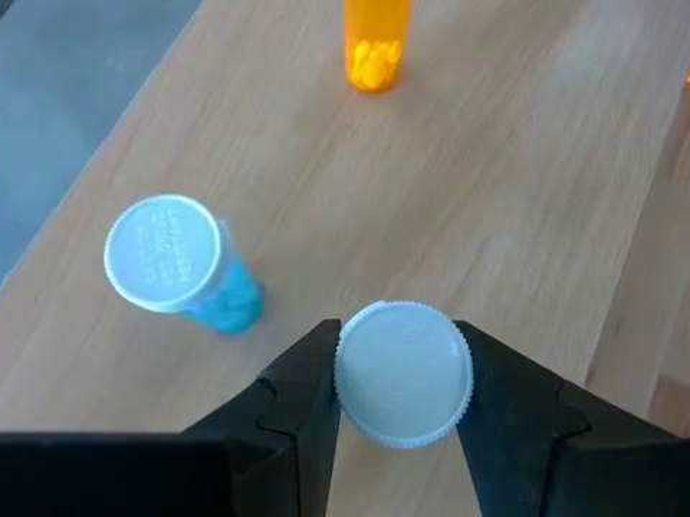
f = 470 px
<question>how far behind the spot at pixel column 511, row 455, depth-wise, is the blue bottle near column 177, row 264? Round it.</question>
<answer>roughly 0.03 metres</answer>
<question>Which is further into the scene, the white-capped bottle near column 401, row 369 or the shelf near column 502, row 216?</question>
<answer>the shelf</answer>
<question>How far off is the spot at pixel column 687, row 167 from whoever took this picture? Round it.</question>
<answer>roughly 0.33 metres</answer>
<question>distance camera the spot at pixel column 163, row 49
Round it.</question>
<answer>roughly 1.35 metres</answer>
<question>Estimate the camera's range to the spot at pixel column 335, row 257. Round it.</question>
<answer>roughly 0.17 metres</answer>
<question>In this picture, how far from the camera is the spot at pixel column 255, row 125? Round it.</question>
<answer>roughly 0.18 metres</answer>
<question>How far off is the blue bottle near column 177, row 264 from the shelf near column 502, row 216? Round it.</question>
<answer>roughly 0.12 metres</answer>
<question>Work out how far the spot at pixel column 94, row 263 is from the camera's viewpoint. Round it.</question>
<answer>roughly 0.17 metres</answer>
